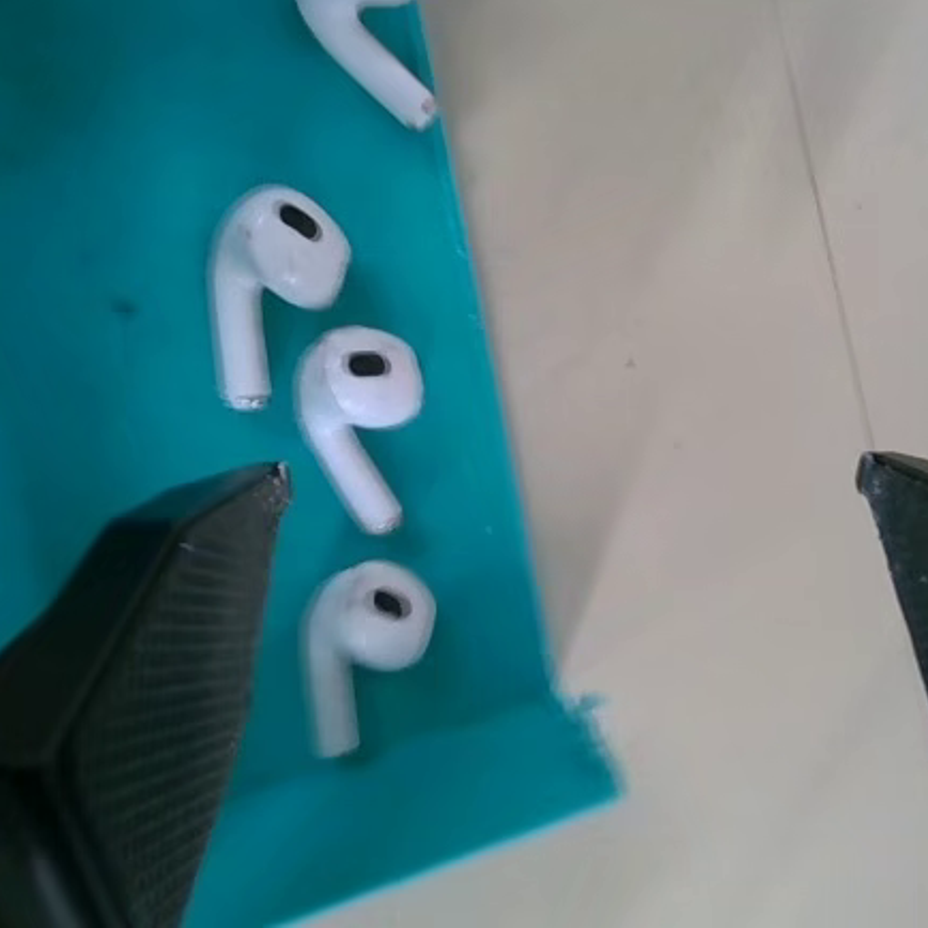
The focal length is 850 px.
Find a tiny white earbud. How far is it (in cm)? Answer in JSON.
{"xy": [373, 612], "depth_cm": 17.7}
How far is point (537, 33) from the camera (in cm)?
18.8
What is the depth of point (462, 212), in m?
0.187
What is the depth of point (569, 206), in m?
0.195
